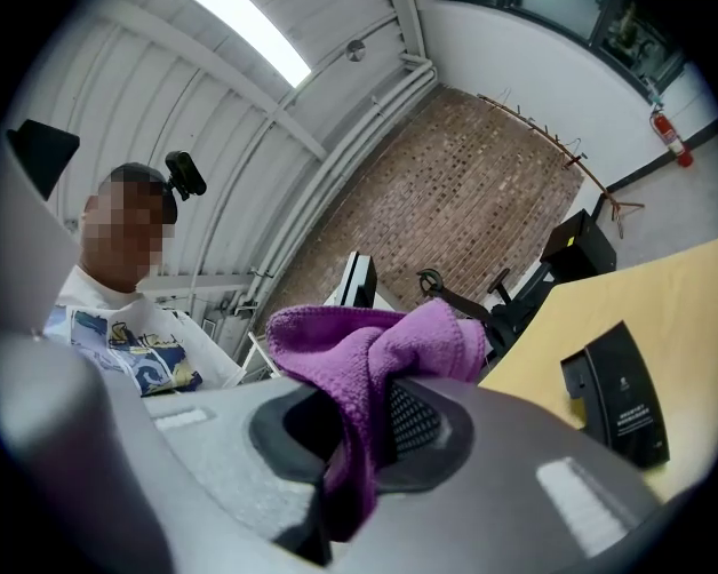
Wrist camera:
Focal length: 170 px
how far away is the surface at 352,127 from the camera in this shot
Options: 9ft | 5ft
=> 5ft
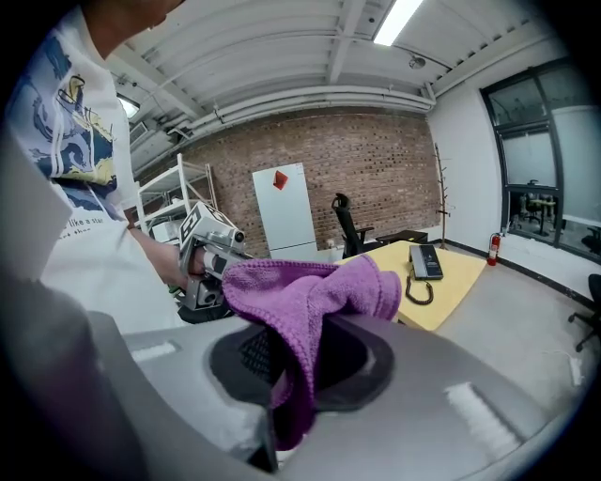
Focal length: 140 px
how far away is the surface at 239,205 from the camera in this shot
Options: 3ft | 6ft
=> 6ft
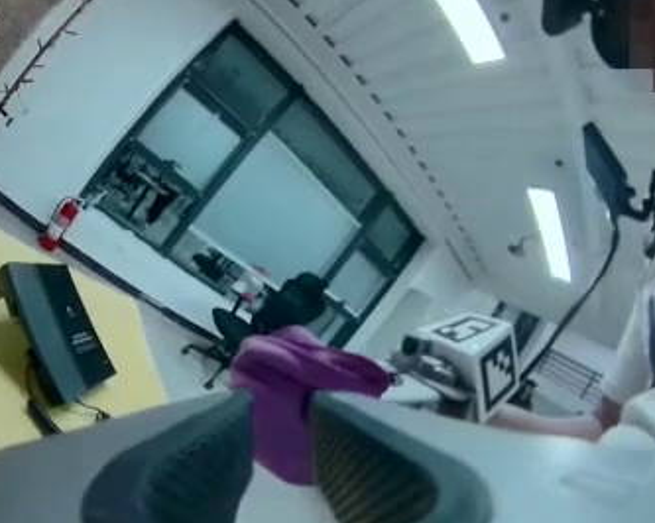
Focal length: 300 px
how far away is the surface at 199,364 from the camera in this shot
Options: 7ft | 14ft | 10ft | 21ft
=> 7ft
